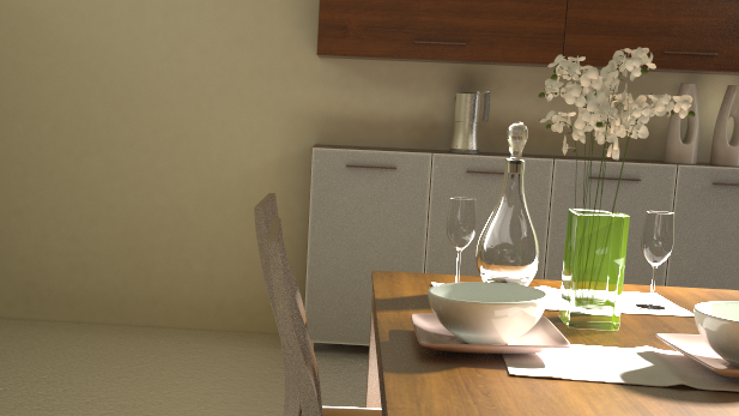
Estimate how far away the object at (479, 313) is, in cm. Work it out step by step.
Endpoints: (431, 308), (544, 308)
Physical span ≈ 22.3 cm
Span in the image = 544 - 431 = 113 px
Focal length ≈ 1060 px
Distance from the camera = focal length * physical span / span in the image = 1060 * 22.3 / 113 = 209.2 cm
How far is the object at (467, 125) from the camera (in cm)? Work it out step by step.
Endpoints: (474, 92), (468, 152)
Physical span ≈ 29.8 cm
Span in the image = sqrt((474 - 468)^2 + (152 - 92)^2) = 60 px
Distance from the camera = focal length * physical span / span in the image = 1060 * 29.8 / 60 = 526.5 cm
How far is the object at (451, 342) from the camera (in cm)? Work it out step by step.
Endpoints: (415, 331), (565, 337)
Physical span ≈ 29.5 cm
Span in the image = sqrt((565 - 415)^2 + (337 - 331)^2) = 150 px
Distance from the camera = focal length * physical span / span in the image = 1060 * 29.5 / 150 = 208.5 cm
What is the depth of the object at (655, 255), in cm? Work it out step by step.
Endpoints: (659, 210), (653, 309)
Physical span ≈ 23.7 cm
Span in the image = sqrt((659 - 653)^2 + (309 - 210)^2) = 99 px
Distance from the camera = focal length * physical span / span in the image = 1060 * 23.7 / 99 = 253.8 cm
